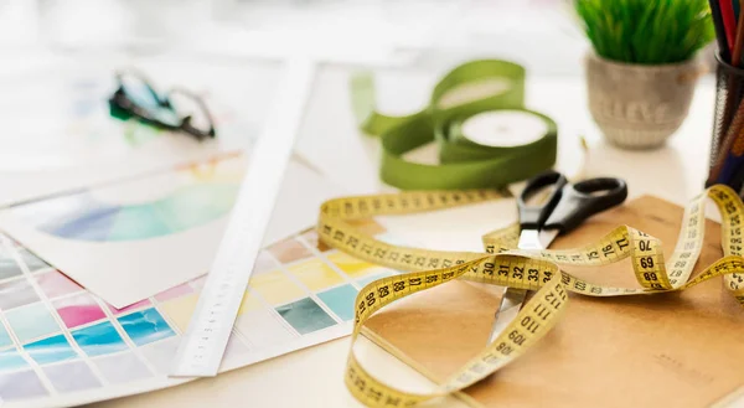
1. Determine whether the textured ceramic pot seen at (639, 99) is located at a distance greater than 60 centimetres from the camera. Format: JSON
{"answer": true}
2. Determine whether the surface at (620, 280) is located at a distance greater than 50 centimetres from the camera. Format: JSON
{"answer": true}
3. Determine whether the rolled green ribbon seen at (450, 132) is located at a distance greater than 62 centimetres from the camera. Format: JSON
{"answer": true}
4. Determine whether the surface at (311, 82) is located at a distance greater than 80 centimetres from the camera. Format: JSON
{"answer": true}
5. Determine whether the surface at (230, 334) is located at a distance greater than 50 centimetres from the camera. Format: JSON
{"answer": true}
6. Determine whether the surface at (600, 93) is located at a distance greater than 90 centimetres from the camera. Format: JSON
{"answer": true}
